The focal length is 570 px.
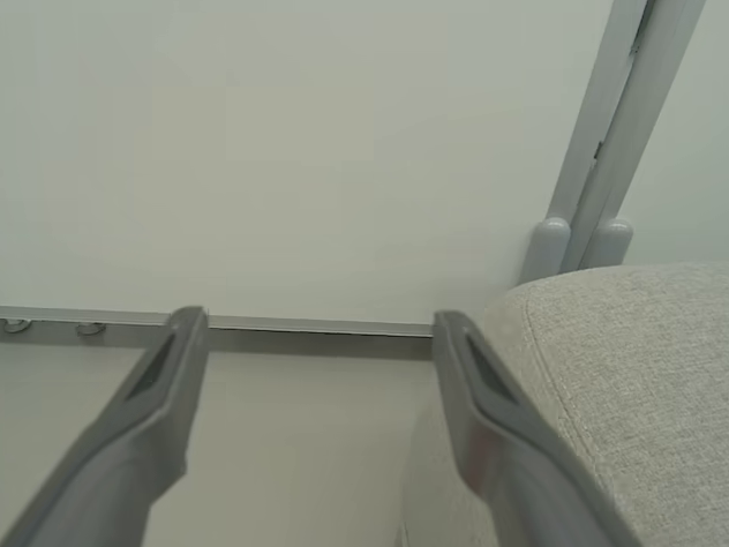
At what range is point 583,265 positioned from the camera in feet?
2.21

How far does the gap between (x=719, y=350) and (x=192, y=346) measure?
0.28 meters

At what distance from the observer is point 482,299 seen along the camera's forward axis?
0.70 m

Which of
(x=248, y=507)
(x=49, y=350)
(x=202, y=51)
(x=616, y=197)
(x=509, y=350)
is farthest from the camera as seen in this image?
(x=49, y=350)

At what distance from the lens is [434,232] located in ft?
2.11

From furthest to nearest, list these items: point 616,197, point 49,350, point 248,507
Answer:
1. point 49,350
2. point 616,197
3. point 248,507

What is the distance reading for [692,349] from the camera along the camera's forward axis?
0.30 m

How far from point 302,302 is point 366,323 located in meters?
0.09

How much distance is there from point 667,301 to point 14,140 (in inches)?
23.08

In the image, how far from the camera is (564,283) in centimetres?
37.3

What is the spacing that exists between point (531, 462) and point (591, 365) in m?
0.24

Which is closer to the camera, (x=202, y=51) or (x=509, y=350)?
(x=509, y=350)

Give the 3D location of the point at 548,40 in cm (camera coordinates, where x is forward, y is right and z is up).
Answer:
(53.8, 16.7, 21.3)

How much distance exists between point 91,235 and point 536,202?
495mm

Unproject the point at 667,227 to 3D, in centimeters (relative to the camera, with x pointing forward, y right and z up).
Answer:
(66.3, 33.4, 5.0)

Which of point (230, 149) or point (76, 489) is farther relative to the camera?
point (230, 149)

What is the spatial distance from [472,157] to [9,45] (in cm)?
46.3

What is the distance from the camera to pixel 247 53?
1.703 ft

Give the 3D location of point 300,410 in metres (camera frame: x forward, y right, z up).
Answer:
(0.682, -0.078, -0.167)

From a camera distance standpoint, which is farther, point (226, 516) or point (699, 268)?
point (226, 516)

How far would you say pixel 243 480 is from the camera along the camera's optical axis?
0.59 meters

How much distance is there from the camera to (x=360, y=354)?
774 millimetres

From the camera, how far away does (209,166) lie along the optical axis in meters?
0.58
